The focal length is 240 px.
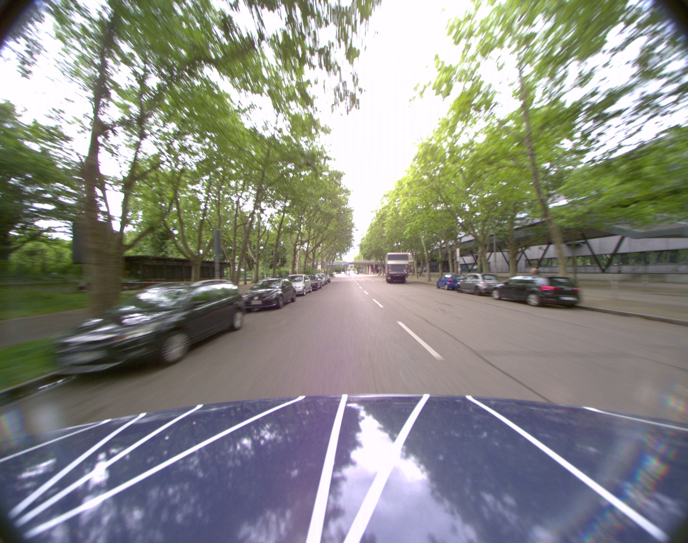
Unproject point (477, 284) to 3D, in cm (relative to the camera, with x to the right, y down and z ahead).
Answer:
(861, 64, 1577)

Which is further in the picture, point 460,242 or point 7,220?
point 460,242

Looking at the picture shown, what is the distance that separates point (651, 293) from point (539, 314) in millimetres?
11187

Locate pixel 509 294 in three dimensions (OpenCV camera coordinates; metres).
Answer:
(8.38, 1.03, 12.33)

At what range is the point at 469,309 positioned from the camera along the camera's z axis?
10230mm

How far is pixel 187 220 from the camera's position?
24290 millimetres

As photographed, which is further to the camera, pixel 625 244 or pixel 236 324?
pixel 625 244

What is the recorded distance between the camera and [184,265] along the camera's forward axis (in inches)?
1175

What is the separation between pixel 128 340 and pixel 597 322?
40.5 ft

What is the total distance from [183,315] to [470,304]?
38.6 ft

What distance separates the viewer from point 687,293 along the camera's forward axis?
506 inches

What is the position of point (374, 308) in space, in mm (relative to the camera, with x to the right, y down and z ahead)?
(1299, 1515, 10669)

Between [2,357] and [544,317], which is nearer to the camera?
[2,357]

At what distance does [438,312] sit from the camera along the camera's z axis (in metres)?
9.35

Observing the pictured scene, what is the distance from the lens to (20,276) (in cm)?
1637

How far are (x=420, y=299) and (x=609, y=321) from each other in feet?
23.9

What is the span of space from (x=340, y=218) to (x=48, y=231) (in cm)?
2659

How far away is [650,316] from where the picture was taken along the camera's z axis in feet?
27.6

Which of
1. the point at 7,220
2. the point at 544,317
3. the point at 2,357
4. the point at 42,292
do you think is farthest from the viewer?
the point at 7,220

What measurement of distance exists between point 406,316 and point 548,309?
7.01 meters

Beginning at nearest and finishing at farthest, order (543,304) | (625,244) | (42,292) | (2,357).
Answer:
(2,357) → (543,304) → (42,292) → (625,244)

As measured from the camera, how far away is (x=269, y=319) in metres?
9.54

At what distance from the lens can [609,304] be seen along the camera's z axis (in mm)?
10838
